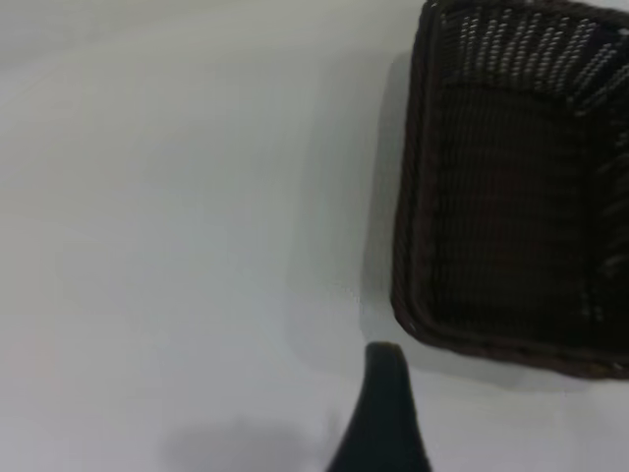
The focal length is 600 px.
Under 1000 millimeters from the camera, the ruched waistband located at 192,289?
I can't see the ruched waistband here.
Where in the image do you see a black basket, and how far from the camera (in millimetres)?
512,187, 542 millimeters
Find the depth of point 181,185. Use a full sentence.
Seen from the camera, point 181,185 lies at a depth of 532 millimeters.
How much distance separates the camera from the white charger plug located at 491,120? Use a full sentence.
I can't answer that: there isn't a white charger plug in the photo.
